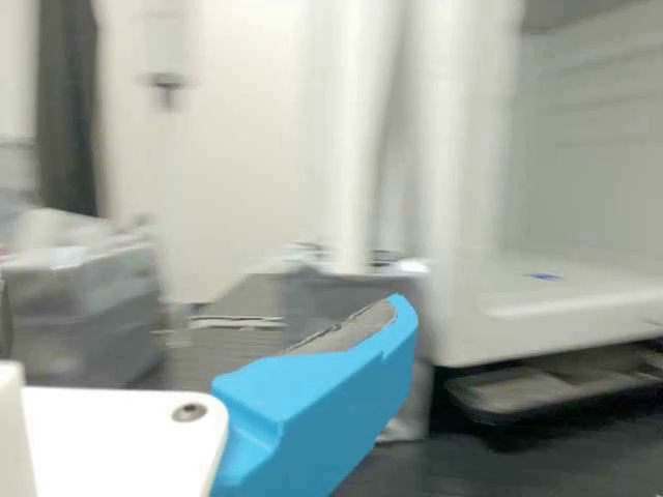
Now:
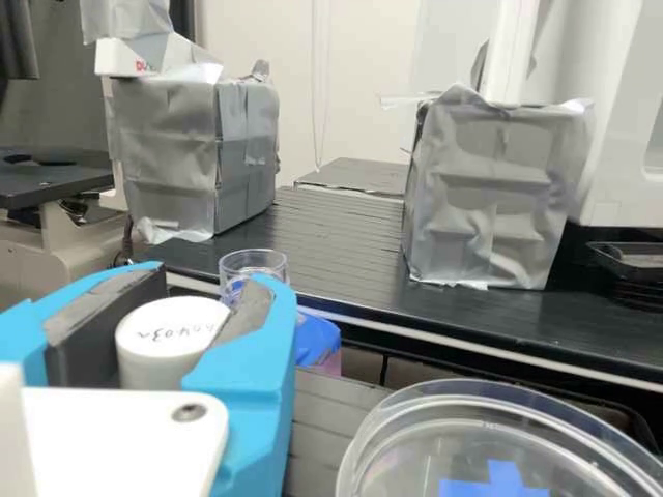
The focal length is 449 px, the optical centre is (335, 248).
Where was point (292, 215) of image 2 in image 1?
[177, 371]
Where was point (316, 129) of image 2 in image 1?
[226, 242]
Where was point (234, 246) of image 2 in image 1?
hidden
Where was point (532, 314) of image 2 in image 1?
[405, 476]
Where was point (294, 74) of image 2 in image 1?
[198, 192]
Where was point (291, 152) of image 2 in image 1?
[202, 266]
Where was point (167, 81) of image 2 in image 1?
[18, 268]
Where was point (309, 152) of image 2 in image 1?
[221, 264]
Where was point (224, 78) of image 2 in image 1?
[85, 256]
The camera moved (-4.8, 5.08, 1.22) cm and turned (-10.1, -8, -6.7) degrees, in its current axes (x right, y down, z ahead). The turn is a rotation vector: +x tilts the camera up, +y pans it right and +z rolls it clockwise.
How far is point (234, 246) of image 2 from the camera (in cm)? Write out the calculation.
Match in image 1: hidden, so can't triangulate
Depth by eye ~ 32.8 cm
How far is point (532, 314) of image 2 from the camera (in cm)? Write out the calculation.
Match in image 1: (405, 476)
Lens distortion: small
With the camera's turn undone = (405, 476) rotated by (10.1, 8, 6.7) degrees = (442, 398)
Disparity in x = 442 - 532 = -90 px
Pixels from centre = 442 - 335 = 107 px
Depth = (focal length * move right - pixels from centre * move ahead) / disparity = (449 * (-4.8) - 107 * 1.22) / (-90) = (-2155.2 - 130.54) / (-90) = -2285.74 / (-90) = 25.4 cm
